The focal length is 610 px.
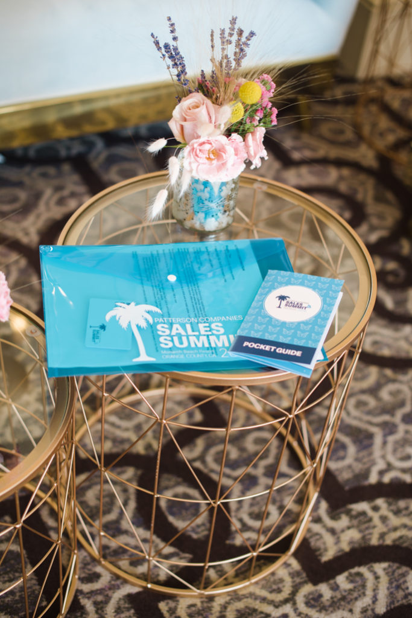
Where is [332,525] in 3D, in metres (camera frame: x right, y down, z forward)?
(0.23, 0.40, 1.13)

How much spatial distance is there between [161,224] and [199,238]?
0.28ft

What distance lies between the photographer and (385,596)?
104cm

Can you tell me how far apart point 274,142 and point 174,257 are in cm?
122

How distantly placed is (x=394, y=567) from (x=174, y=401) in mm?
533

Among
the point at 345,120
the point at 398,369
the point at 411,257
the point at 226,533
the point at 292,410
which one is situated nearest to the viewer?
the point at 292,410

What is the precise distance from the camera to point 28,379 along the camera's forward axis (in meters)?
1.14

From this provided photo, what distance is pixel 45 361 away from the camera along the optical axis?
900 millimetres

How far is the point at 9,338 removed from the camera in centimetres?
94

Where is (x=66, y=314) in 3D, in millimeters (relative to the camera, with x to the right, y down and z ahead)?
(-184, 7, 804)

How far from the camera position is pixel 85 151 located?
1.89 metres

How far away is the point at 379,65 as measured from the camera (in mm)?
2299

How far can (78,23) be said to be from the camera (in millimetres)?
1610

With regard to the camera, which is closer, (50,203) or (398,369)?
(398,369)

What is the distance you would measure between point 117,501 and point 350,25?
1931 millimetres

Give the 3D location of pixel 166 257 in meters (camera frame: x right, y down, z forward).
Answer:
(-0.06, -0.08, 0.93)

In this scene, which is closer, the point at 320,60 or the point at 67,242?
the point at 67,242

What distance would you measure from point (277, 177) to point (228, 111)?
3.57 ft

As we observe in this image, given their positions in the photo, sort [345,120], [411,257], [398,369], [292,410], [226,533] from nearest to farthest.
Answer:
1. [292,410]
2. [226,533]
3. [398,369]
4. [411,257]
5. [345,120]

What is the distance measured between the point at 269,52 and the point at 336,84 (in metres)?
1.46

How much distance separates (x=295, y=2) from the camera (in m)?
1.72

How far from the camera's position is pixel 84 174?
1810mm

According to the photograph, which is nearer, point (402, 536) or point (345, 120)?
point (402, 536)
